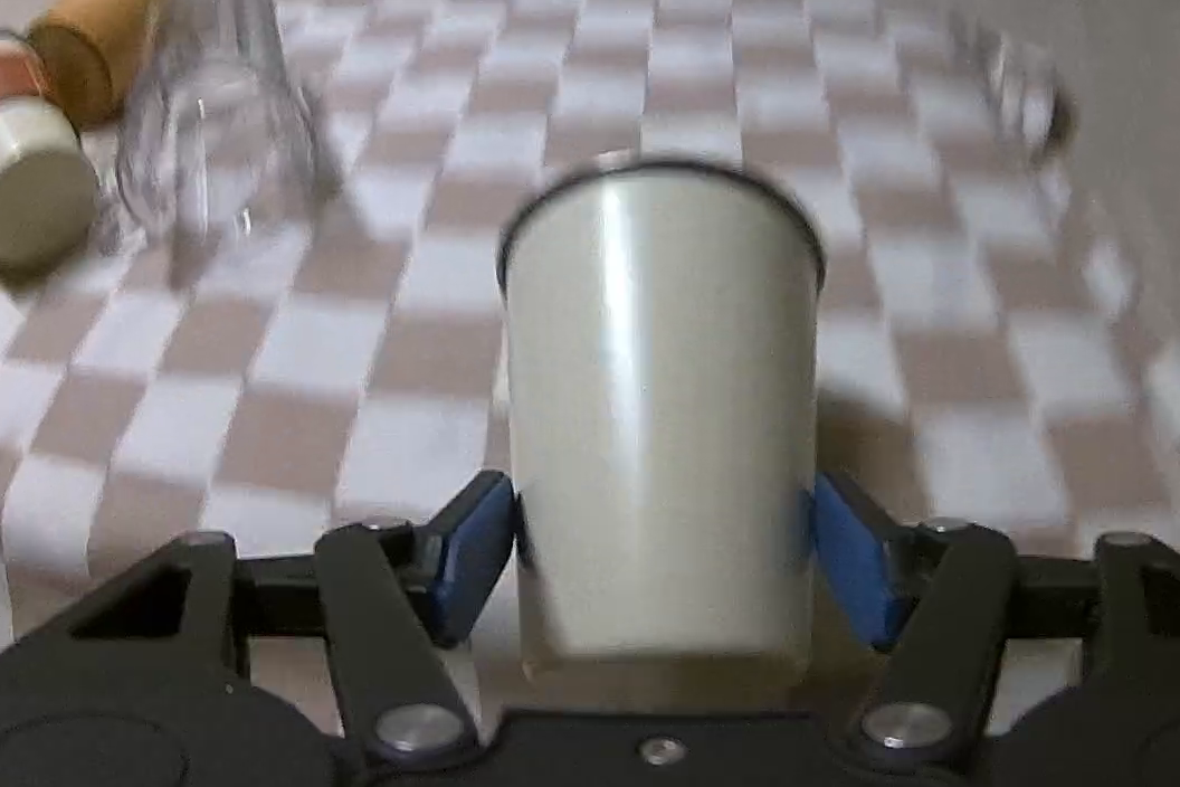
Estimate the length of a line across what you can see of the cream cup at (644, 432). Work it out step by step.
Actual span ≈ 5.2 cm
Endpoints: (508, 429), (816, 438)
Span in the image = √((816 − 508)² + (438 − 429)²) = 308 px
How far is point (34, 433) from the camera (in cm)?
21.3
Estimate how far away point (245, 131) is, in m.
0.332
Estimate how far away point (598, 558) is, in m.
0.118
